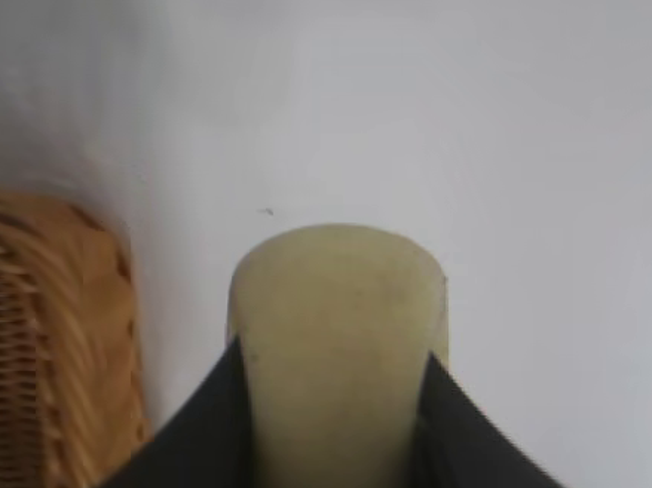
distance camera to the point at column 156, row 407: 0.309 metres
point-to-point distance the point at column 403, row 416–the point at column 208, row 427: 0.023 metres
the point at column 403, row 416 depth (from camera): 0.094 metres
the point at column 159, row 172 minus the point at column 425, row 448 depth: 0.196 metres
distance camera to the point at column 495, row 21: 0.250 metres
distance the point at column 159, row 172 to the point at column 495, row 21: 0.132 metres
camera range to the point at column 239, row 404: 0.095 metres
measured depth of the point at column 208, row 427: 0.089 metres
